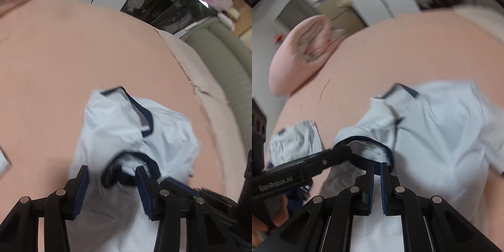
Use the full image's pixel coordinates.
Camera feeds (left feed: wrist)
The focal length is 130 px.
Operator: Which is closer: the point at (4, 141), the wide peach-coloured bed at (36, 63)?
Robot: The point at (4, 141)
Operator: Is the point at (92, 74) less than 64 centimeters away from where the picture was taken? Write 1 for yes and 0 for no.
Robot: 1
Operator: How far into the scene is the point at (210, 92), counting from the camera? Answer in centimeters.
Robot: 58.9 centimeters
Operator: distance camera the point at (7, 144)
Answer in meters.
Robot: 0.127 meters
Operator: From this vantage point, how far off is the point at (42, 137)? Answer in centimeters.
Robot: 16.4 centimeters
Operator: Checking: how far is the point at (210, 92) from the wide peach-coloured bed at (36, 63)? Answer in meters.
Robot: 0.787 meters
